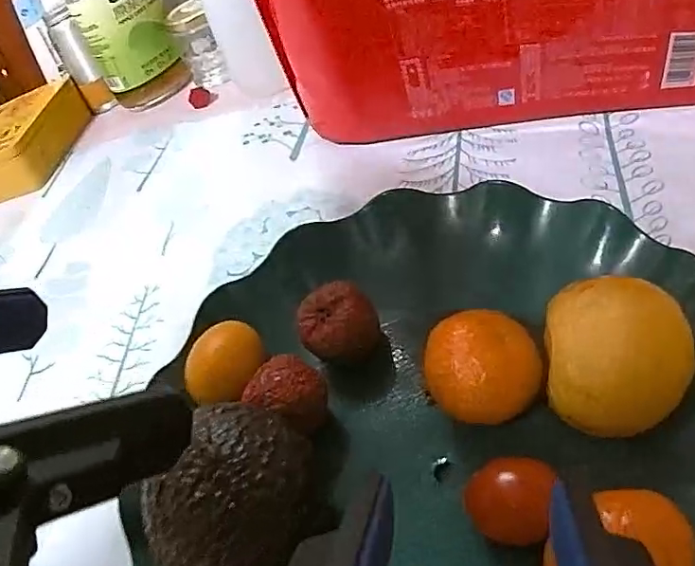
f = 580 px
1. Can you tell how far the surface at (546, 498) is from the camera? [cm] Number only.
15.4
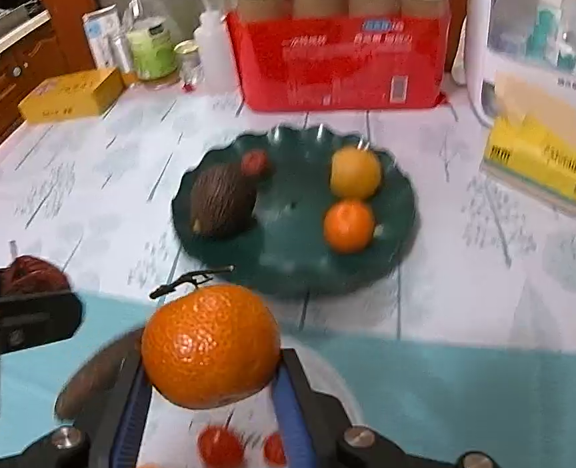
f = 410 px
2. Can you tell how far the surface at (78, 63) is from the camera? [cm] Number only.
72.7
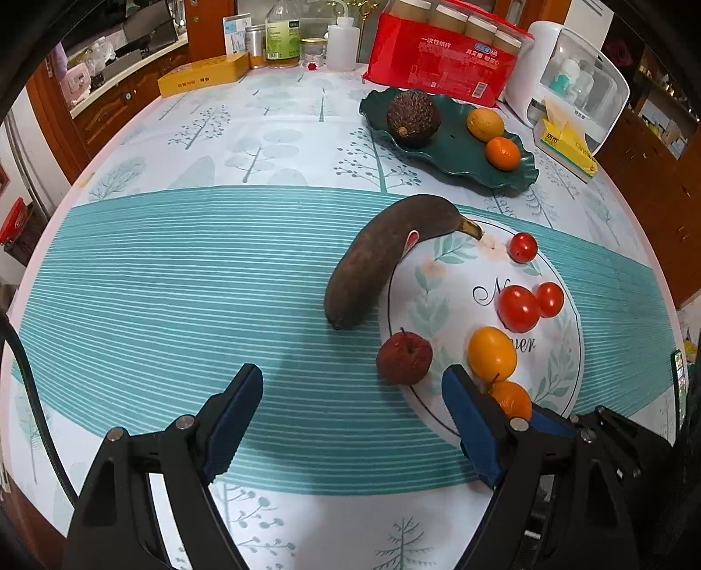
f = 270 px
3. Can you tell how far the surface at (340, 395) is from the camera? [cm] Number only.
14.8
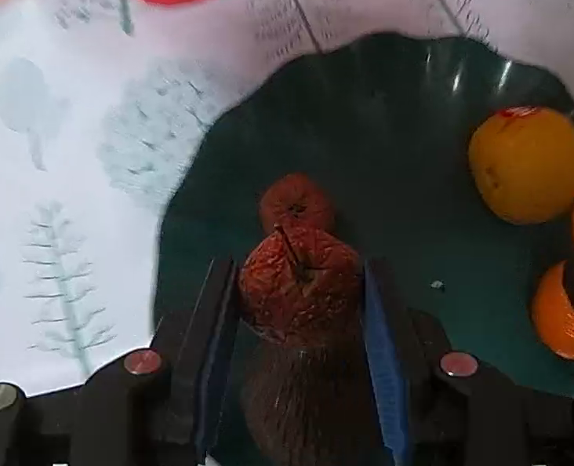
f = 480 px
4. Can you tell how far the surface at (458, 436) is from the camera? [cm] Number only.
7.1
